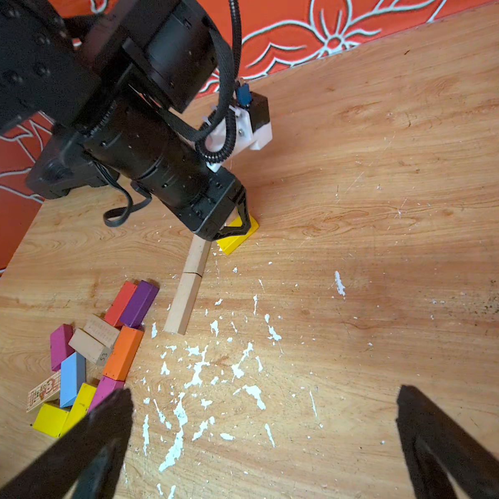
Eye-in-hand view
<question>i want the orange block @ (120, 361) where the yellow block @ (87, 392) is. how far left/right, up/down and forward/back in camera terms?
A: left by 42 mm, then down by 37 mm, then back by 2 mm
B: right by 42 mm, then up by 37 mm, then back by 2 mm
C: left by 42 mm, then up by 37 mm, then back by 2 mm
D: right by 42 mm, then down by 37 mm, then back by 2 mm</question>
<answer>A</answer>
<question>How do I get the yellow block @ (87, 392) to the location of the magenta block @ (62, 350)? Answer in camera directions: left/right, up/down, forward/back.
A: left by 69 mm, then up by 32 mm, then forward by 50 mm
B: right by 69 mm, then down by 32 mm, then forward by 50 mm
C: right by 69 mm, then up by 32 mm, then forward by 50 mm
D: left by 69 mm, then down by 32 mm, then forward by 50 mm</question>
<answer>A</answer>
